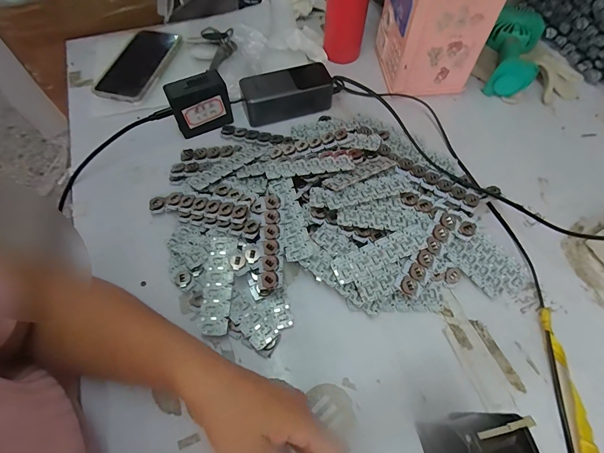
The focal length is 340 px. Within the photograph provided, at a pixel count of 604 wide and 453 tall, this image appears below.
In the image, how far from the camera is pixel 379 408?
0.343 m

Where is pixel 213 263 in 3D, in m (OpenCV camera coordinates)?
(-0.100, 0.041, 0.387)

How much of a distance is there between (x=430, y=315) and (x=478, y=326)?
2.07 inches

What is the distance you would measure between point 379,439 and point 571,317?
258 millimetres

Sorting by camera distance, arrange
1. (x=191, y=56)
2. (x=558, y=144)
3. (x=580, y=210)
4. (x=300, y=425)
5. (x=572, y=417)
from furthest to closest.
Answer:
(x=191, y=56), (x=558, y=144), (x=580, y=210), (x=572, y=417), (x=300, y=425)

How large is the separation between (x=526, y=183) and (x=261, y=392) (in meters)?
0.443

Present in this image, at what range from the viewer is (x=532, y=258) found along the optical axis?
1.385 ft

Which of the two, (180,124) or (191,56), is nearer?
(180,124)

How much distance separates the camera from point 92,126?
1.764 feet

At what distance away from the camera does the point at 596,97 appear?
56.2cm

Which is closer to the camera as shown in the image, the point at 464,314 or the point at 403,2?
the point at 464,314

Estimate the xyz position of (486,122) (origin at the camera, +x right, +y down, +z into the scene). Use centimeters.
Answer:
(28.3, -15.9, 52.6)

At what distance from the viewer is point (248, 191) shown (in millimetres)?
429

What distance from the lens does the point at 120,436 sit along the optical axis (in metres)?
0.322

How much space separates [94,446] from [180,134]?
1.246ft

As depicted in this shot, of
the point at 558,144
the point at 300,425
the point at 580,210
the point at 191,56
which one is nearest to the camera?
the point at 300,425

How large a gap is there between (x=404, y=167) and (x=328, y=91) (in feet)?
0.563

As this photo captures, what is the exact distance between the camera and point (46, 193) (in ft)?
4.761

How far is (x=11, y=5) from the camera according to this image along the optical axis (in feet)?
1.888

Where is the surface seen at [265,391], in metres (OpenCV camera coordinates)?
(-0.029, 0.129, 0.270)

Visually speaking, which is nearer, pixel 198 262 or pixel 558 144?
pixel 198 262

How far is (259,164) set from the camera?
0.461 metres

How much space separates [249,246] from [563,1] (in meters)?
0.700
